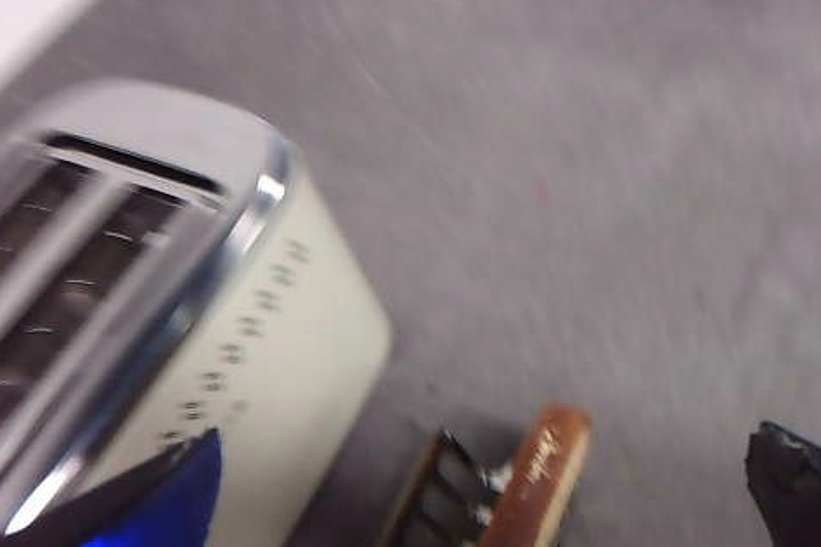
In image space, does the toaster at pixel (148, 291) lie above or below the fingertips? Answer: Above
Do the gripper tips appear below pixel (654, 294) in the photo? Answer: Yes
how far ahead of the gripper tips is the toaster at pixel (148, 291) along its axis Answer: 17.4 cm
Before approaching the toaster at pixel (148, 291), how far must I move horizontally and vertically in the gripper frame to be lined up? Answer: Left 13.3 cm, down 3.5 cm
